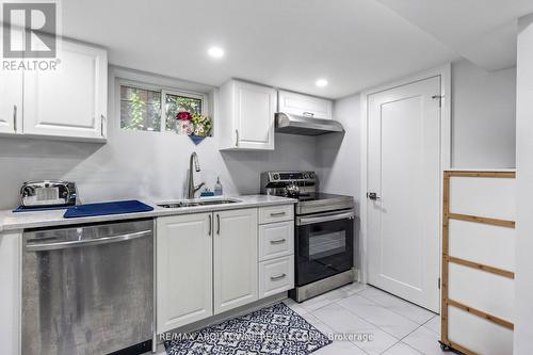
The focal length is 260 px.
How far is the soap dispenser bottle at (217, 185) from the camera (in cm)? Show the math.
Edge pixels: (218, 176), (218, 196)
Actual size ≈ 20.9 cm
Apparent size = 196 − 176 = 20 px
Depth = focal length × actual size ÷ apparent size = 260 × 20.9 ÷ 20 = 271.7 cm
